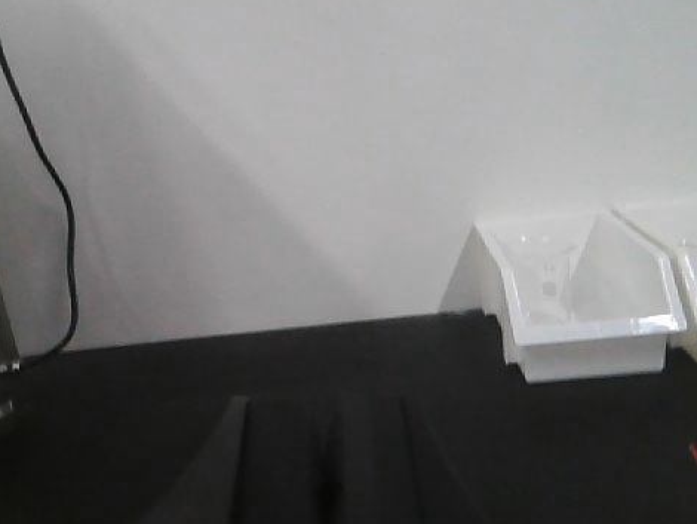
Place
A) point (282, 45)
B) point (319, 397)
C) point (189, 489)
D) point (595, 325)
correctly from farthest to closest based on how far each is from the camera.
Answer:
point (282, 45), point (319, 397), point (595, 325), point (189, 489)

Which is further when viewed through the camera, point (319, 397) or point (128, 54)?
point (128, 54)

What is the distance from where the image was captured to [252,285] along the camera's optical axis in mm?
927

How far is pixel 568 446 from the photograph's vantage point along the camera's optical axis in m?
0.623

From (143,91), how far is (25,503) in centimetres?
46.8

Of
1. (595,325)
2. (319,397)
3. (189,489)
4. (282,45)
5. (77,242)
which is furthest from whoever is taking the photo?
(77,242)

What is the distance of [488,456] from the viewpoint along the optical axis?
61.9 centimetres

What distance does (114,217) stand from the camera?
35.44 inches

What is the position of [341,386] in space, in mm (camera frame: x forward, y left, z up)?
(769, 7, -131)

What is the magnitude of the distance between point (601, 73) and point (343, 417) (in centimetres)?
82.8

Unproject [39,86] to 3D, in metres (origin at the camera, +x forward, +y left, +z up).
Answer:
(0.853, 0.363, 0.206)

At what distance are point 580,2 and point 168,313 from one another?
615mm

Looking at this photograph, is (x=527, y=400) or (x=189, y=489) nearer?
(x=189, y=489)

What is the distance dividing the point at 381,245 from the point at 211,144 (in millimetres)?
242

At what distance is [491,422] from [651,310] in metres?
0.193

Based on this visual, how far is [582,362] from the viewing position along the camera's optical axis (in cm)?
71.6

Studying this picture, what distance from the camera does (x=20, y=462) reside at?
27.73 inches

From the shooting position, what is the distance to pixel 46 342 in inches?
37.57

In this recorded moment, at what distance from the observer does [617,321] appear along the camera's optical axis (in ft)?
2.260

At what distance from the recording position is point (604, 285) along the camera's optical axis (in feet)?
2.733

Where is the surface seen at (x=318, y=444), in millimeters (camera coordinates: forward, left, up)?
(100, 4, -25)

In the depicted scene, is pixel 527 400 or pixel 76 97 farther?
pixel 76 97

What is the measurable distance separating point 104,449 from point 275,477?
0.678 meters
